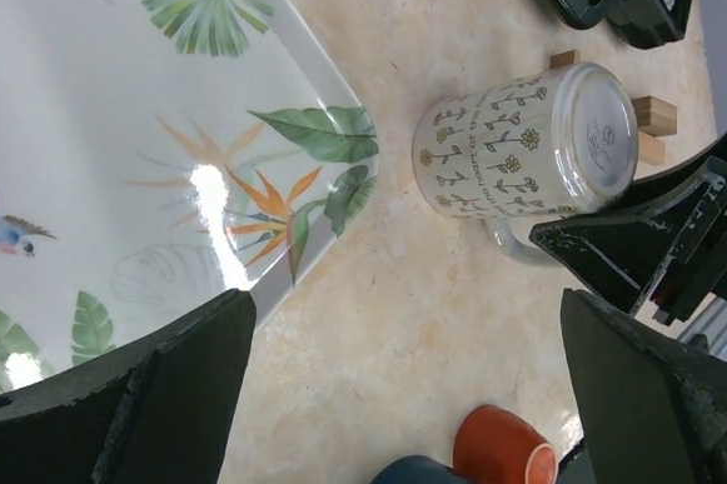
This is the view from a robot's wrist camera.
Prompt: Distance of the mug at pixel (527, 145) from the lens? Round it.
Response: 30 cm.

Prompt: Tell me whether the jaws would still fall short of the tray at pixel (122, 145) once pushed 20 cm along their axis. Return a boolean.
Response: False

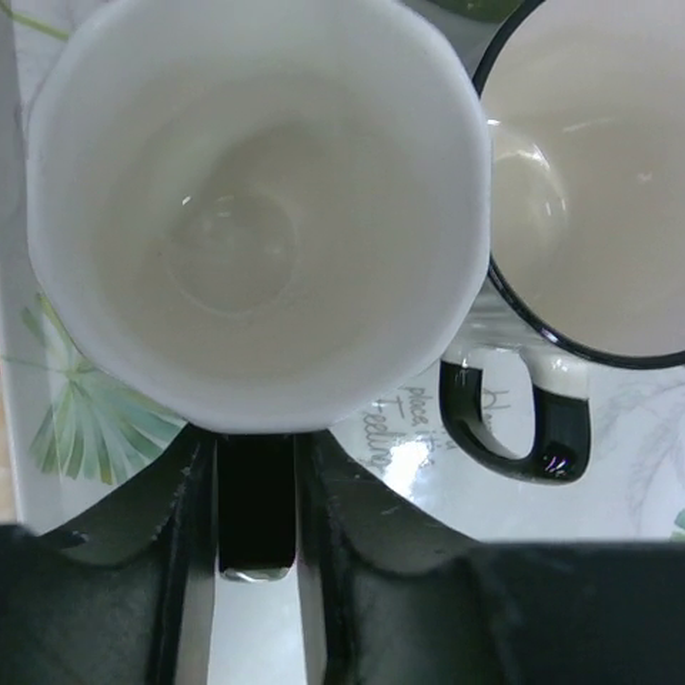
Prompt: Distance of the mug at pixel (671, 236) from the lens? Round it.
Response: 16 cm.

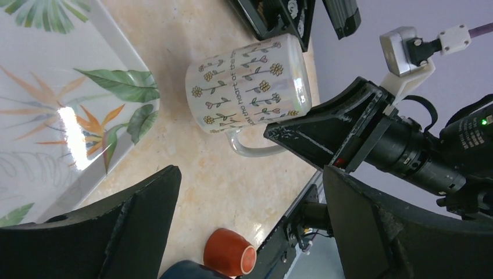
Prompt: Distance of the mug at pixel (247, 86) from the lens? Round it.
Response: 24 cm.

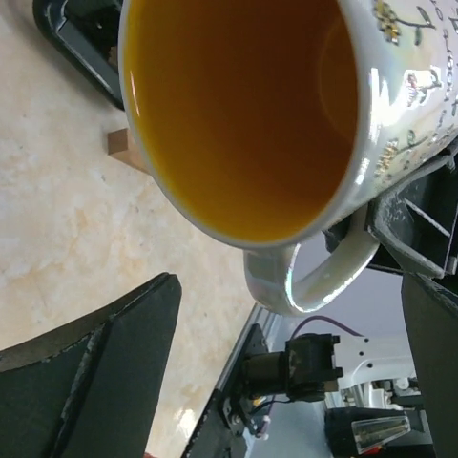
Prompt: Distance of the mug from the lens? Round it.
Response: 18 cm.

